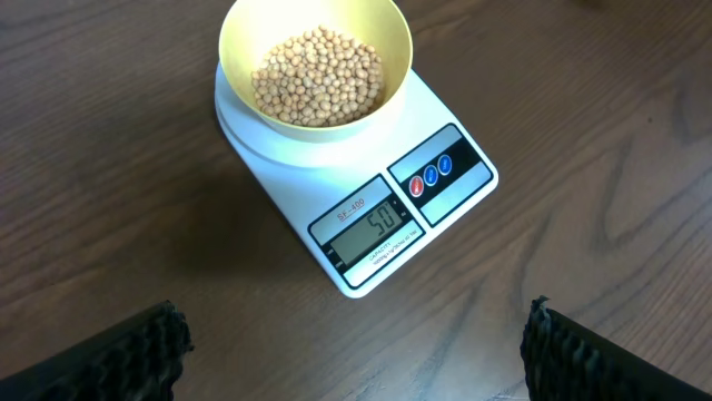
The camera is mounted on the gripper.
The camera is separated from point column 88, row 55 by 30 centimetres.
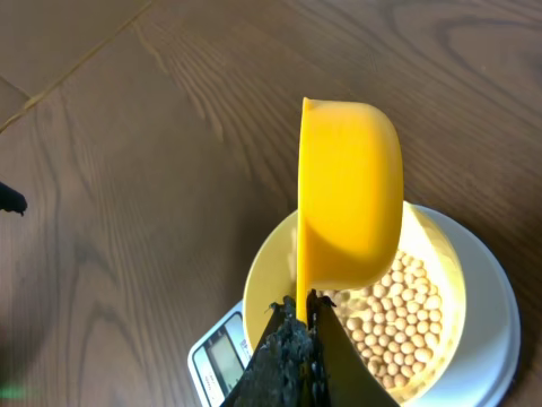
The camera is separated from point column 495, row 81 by 30 centimetres.
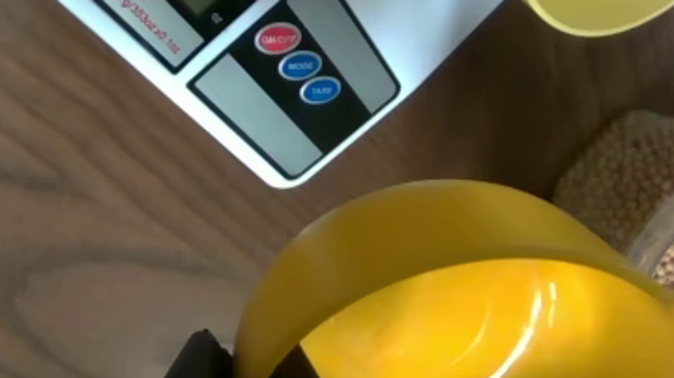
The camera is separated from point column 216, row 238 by 25 centimetres.
